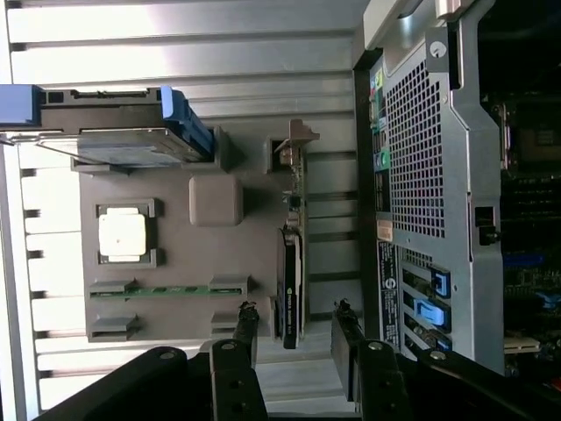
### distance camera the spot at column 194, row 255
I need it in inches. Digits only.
13.2

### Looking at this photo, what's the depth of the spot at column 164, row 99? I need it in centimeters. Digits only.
17.3

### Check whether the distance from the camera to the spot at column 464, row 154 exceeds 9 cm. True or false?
True

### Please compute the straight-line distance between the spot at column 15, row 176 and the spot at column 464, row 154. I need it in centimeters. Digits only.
38.7

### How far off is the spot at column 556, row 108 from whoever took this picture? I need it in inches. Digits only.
12.7

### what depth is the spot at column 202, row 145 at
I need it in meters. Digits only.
0.261

